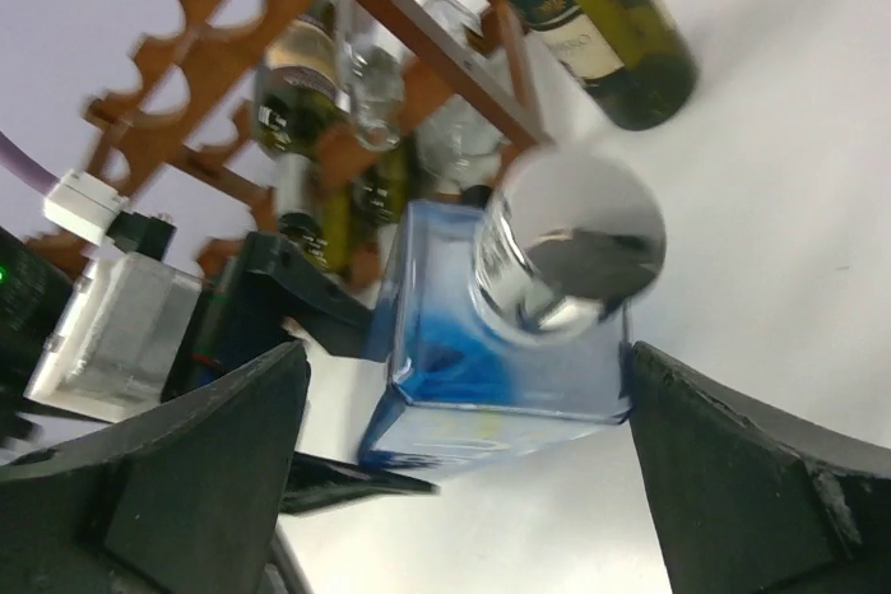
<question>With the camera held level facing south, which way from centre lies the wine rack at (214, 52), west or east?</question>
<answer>east</answer>
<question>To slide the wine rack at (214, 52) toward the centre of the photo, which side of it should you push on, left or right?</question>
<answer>left</answer>
